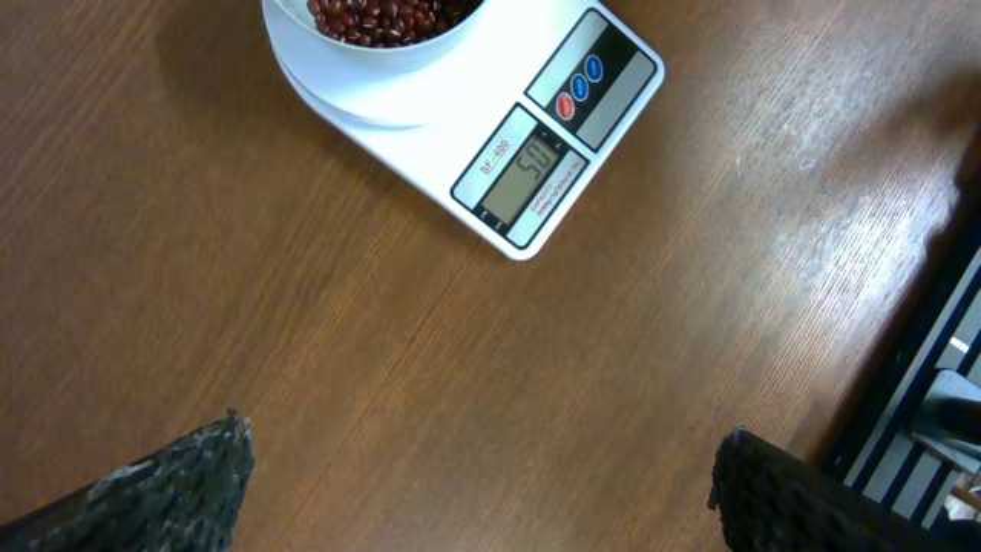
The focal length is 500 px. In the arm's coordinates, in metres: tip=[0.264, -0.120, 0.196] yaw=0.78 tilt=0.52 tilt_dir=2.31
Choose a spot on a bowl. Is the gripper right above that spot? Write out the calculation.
Bowl: pixel (410, 55)
Spot straight below the gripper: (481, 353)
Gap right in the image ≈ -0.035 m
Gap up in the image ≈ 0.146 m
Image right, in the arm's axes = (cos(yaw), sin(yaw)) = (cos(0.78), sin(0.78)) = (0.711, 0.703)
Image up, in the arm's axes = (-sin(yaw), cos(yaw)) = (-0.703, 0.711)
Move = gap right × image right + gap up × image up = -0.035 × (0.711, 0.703) + 0.146 × (-0.703, 0.711) = (-0.128, 0.079) m
Goal = tip + move = (0.264, -0.120) + (-0.128, 0.079) = (0.136, -0.041) m
Length of the move = √((-0.128)² + 0.079²) = 0.150 m
Lined up (within 0.02 m)? 0.150 ≥ 0.02, so no
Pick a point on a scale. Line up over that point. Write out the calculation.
Scale: pixel (495, 124)
Spot straight below the gripper: (481, 353)
Gap right in the image ≈ 0.007 m
Gap up in the image ≈ 0.132 m
Image right, in the arm's axes = (cos(yaw), sin(yaw)) = (cos(0.78), sin(0.78)) = (0.711, 0.703)
Image up, in the arm's axes = (-sin(yaw), cos(yaw)) = (-0.703, 0.711)
Move = gap right × image right + gap up × image up = 0.007 × (0.711, 0.703) + 0.132 × (-0.703, 0.711) = (-0.088, 0.099) m
Goal = tip + move = (0.264, -0.120) + (-0.088, 0.099) = (0.176, -0.021) m
Length of the move = √((-0.088)² + 0.099²) = 0.132 m
Lined up before the move (within 0.02 m)? 0.132 ≥ 0.02, so no
